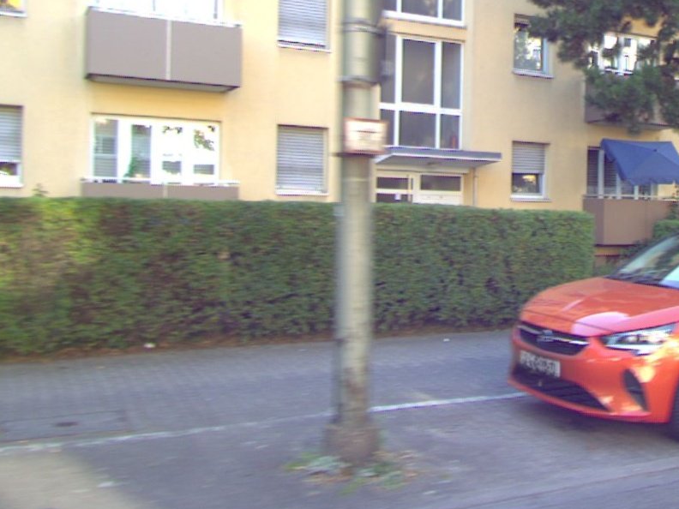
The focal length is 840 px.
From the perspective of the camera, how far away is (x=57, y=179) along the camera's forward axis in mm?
15292

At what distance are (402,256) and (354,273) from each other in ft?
14.4

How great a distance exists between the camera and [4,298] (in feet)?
26.9

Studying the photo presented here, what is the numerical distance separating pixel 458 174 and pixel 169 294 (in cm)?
1080

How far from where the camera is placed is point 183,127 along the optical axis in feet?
52.8

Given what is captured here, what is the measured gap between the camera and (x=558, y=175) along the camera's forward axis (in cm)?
1903

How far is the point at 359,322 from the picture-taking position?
513 centimetres

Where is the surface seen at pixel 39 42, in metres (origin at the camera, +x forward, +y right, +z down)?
(15.04, -4.97, -3.47)

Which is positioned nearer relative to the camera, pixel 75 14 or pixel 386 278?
pixel 386 278

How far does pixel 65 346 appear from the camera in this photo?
863 cm

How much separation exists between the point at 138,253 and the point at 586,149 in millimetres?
14295

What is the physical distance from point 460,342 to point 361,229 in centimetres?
423

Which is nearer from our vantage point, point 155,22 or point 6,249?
point 6,249

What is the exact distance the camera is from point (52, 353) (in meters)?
8.53

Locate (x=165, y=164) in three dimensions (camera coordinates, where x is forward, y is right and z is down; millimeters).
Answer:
(16607, -3226, -1654)

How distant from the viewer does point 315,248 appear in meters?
9.01

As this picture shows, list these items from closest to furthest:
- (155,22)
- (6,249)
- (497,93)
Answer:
1. (6,249)
2. (155,22)
3. (497,93)

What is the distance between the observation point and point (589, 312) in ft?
18.6

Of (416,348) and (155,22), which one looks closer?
(416,348)

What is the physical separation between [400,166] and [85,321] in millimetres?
10413

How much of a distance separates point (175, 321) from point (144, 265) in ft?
3.47

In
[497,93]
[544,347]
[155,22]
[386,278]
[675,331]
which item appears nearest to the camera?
[675,331]

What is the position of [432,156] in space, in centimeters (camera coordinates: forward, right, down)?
(1721, 193, -195)
